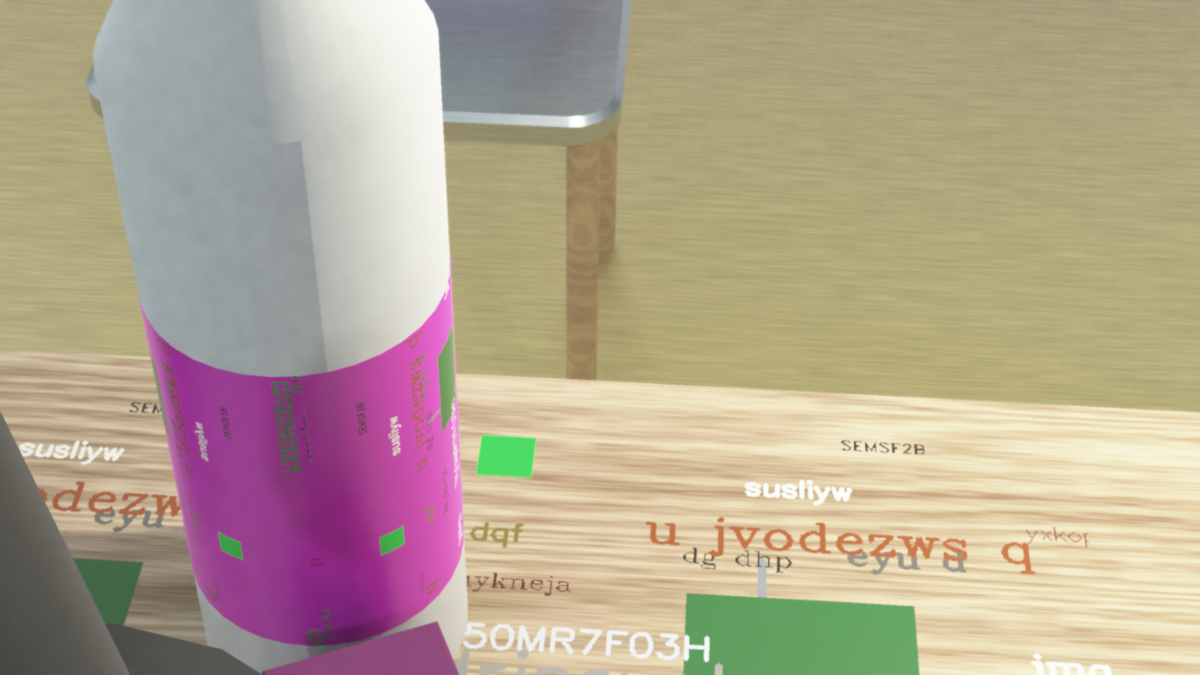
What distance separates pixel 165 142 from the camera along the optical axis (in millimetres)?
473

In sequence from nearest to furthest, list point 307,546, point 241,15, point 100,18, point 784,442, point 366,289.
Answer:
point 241,15 → point 366,289 → point 307,546 → point 784,442 → point 100,18

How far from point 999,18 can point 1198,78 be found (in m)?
0.262

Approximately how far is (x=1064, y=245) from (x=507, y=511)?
1575mm

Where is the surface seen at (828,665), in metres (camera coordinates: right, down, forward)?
(0.076, 0.109, 0.645)

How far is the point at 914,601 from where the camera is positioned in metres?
0.665

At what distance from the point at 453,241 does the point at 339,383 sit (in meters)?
1.632

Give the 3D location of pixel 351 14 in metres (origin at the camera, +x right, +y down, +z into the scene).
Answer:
(-0.060, -0.078, 0.470)

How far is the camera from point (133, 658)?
0.381 m

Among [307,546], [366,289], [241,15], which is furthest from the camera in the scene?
[307,546]

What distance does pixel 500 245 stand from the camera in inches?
84.54

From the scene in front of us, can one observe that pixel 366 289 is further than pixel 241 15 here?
Yes

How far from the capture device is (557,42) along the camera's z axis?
1629mm

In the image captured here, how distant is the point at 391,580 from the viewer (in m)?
0.588

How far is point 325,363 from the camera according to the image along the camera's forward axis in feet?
1.704

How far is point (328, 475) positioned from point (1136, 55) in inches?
81.47

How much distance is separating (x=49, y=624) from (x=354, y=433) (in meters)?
0.251

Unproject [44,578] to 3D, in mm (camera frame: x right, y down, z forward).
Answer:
(-83, 36, 289)

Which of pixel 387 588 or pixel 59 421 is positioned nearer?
pixel 387 588

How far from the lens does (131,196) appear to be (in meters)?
0.499

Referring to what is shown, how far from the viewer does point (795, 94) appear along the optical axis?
236.4 cm

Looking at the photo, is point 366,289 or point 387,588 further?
point 387,588

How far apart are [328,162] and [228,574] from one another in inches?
6.50
